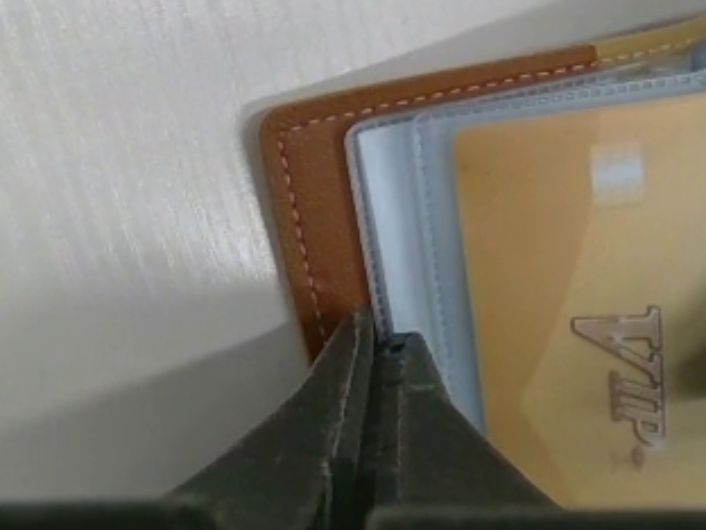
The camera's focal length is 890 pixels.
[request] How far is pixel (270, 32) located from pixel (465, 245)?
A) 2 inches
B) 3 inches
[reply] A)
[request] How far is pixel (98, 238) located from pixel (512, 331)?
A) 3 inches
B) 4 inches
[reply] A)
[request] How far is pixel (290, 250) located from pixel (73, 7)?
A) 2 inches
B) 3 inches
[reply] A)
[request] Camera-to-pixel (73, 7) range?
A) 9 inches
B) 5 inches
[reply] B)
[request] I want to know how far pixel (465, 245) is from the camera.
A) 3 inches
B) 6 inches
C) 18 inches
D) 10 inches
[reply] B)
[request] What's the camera depth reading for pixel (290, 250)?
A) 6 inches
B) 3 inches
C) 11 inches
D) 1 inch
[reply] A)
[request] So how far away from us is pixel (270, 32) in this picture?
A) 5 inches
B) 14 inches
C) 3 inches
D) 9 inches
[reply] A)
